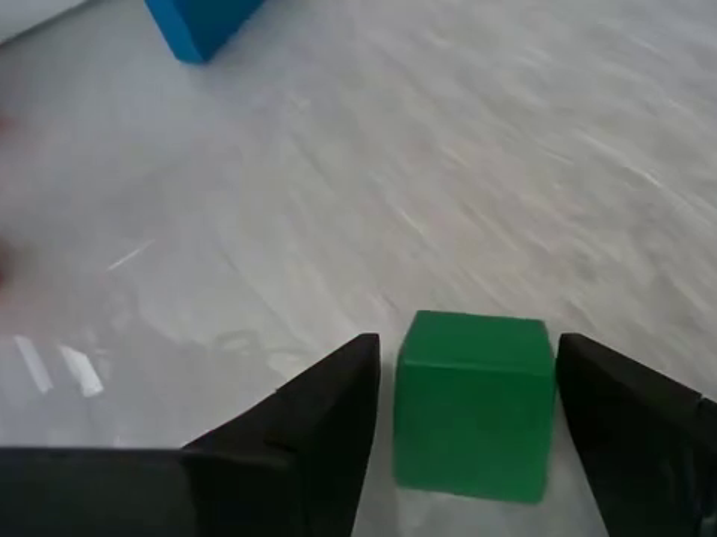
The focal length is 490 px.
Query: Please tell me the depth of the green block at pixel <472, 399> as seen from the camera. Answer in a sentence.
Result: From where the picture was taken, the green block at pixel <472, 399> is about 9.0 centimetres away.
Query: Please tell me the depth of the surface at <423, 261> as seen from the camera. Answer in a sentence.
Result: From where the picture was taken, the surface at <423, 261> is about 12.6 centimetres away.
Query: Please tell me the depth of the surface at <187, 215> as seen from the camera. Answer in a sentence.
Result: From where the picture was taken, the surface at <187, 215> is about 14.8 centimetres away.
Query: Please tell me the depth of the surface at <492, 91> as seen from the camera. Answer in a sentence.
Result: From where the picture was taken, the surface at <492, 91> is about 15.5 centimetres away.
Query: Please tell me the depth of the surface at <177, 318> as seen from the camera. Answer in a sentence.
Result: From where the picture was taken, the surface at <177, 318> is about 12.9 centimetres away.
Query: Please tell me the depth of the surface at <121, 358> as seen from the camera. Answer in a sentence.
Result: From where the picture was taken, the surface at <121, 358> is about 12.6 centimetres away.
